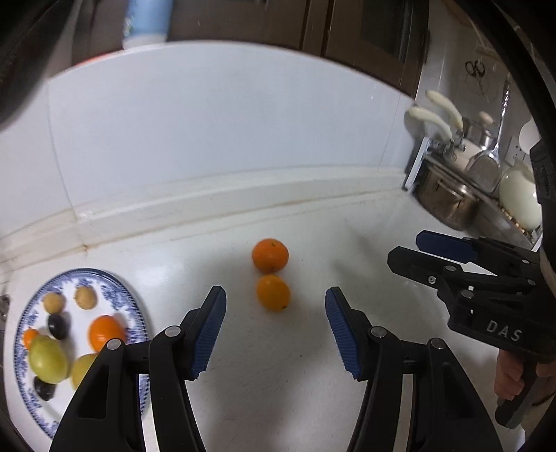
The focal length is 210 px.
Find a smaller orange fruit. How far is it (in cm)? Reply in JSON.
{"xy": [273, 292], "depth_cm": 19.8}
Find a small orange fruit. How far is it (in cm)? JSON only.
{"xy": [269, 255], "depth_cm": 23.1}
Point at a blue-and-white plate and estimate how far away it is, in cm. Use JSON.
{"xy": [116, 301], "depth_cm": 17.1}
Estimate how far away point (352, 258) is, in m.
0.284
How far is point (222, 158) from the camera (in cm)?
27.2
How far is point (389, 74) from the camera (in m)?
0.340
